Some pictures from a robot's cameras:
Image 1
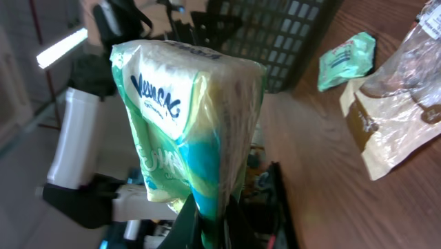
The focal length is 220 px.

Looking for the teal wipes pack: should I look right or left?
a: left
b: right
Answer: b: right
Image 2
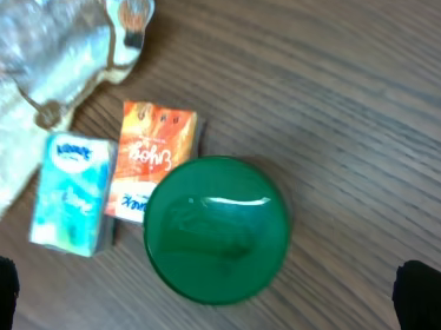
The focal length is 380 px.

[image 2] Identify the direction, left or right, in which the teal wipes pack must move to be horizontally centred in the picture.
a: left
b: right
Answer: b: right
